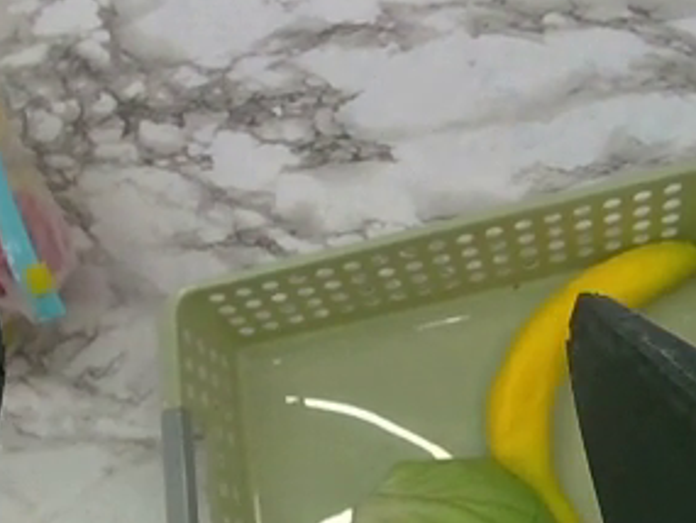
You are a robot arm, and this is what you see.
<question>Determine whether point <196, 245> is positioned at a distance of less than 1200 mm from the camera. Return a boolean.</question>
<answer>true</answer>
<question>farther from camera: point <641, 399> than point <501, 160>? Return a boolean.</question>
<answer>false</answer>
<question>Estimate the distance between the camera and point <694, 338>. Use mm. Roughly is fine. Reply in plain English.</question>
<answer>506 mm, roughly.</answer>
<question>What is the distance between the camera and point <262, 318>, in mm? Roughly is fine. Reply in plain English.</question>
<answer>538 mm, roughly.</answer>
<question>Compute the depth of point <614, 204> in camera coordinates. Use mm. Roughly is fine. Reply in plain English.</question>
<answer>Approximately 477 mm.</answer>
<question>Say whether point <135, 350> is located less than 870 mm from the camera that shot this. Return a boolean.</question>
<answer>true</answer>
